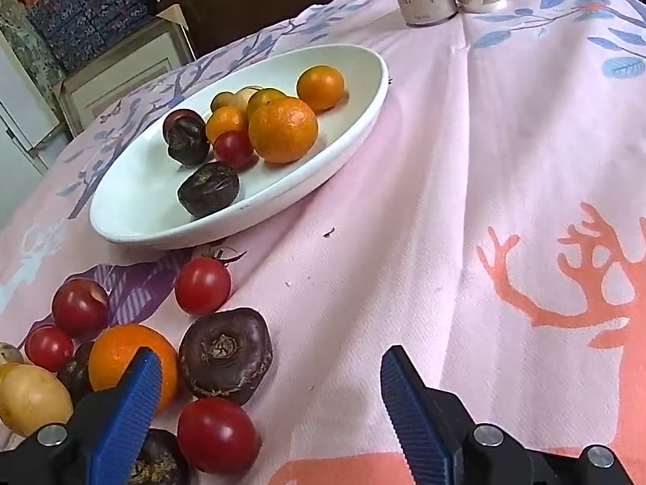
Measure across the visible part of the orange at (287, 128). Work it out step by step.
Actual size: about 4.6 cm
Opposite edges: (253, 146), (315, 115)
Size in the image = sqrt((315 - 253)^2 + (146 - 115)^2) = 69 px
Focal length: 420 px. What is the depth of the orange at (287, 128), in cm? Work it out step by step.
Distance = focal length * actual size / size in the image = 420 * 4.6 / 69 = 28.0 cm
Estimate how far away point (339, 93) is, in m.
0.299
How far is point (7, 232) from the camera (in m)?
0.524
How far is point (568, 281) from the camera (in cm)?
13.3
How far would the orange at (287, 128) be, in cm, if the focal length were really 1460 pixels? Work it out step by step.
Distance = focal length * actual size / size in the image = 1460 * 4.6 / 69 = 97.3 cm
